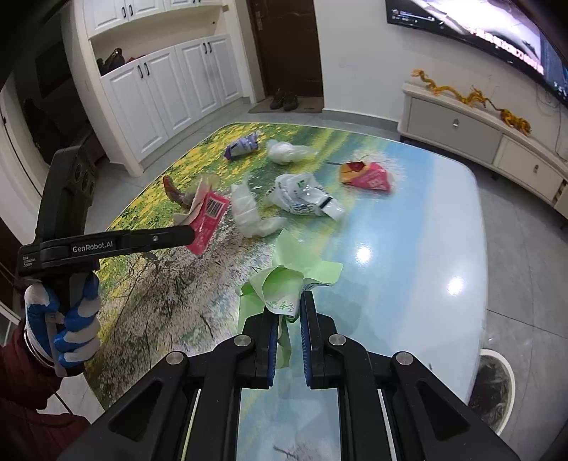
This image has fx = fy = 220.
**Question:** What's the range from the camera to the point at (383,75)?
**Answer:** 103 centimetres.

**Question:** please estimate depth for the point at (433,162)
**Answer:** 30 centimetres.

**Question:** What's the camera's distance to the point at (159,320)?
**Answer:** 20 centimetres.

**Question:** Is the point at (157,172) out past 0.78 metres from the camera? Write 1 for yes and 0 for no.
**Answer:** 1

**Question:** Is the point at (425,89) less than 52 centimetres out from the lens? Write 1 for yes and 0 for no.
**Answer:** 0

